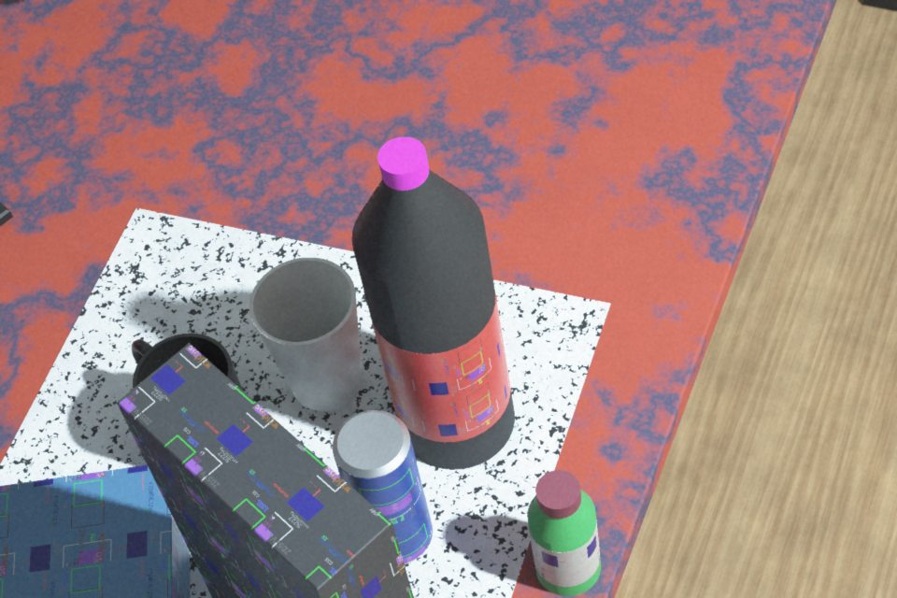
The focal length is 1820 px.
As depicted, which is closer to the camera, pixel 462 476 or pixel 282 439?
pixel 282 439

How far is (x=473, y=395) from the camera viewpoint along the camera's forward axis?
1.281m

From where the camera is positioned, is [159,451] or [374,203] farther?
[374,203]

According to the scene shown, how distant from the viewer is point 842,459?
2.113m

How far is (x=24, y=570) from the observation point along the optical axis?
1281 millimetres

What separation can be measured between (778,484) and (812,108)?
578 millimetres

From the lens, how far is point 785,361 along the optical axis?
2.200 metres

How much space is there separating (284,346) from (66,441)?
0.715ft

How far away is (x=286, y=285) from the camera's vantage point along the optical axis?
1.362m

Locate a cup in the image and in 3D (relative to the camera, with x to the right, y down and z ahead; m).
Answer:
(307, 315), at (-0.108, 0.013, 1.392)

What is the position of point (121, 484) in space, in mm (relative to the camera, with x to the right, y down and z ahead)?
(-236, 134, 1313)

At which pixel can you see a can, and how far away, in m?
(386, 475), 1.208 m

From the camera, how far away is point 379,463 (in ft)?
3.962

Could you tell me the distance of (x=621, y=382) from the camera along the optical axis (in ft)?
4.538

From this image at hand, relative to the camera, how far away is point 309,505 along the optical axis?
0.996 metres

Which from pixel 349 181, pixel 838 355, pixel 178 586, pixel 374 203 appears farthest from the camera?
pixel 838 355

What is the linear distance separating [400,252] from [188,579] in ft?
1.065

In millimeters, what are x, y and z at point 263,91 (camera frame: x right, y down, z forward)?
(-164, -183, 1603)

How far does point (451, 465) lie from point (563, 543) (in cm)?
15.4
